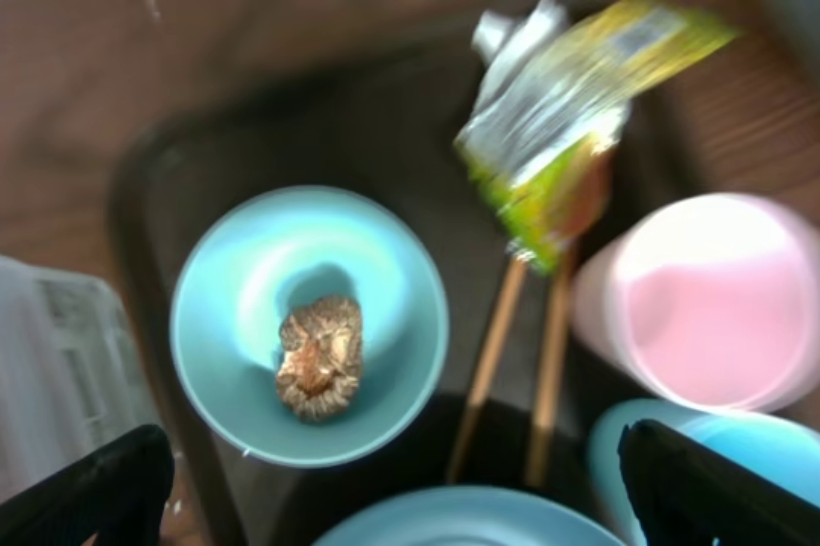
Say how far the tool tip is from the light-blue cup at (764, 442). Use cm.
15.7 cm, roughly.
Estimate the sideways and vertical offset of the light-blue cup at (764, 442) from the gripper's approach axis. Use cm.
It's 13.2 cm right and 5.9 cm down in the gripper's frame.
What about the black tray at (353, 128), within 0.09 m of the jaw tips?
No
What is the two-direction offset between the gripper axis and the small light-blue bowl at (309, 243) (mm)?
You'd move 46 mm left and 26 mm down.
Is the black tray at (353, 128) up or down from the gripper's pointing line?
For pointing at the black tray at (353, 128), the required vertical shift in gripper coordinates is up.
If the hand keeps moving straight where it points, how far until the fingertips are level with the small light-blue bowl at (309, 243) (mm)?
166 mm ahead.
